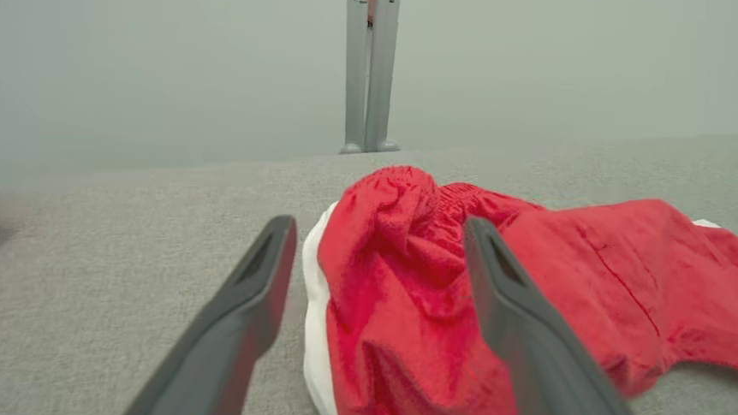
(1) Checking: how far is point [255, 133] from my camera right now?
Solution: It's about 67.1 centimetres away.
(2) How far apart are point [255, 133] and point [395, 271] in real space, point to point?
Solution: 54.3 centimetres
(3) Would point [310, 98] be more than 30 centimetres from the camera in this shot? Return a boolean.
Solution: true
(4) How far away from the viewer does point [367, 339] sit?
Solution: 16.1 centimetres or so.
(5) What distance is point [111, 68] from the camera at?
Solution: Looks like 56.2 centimetres.
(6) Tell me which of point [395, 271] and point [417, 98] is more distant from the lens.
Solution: Farther: point [417, 98]
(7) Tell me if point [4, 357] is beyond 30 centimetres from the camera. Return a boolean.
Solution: false
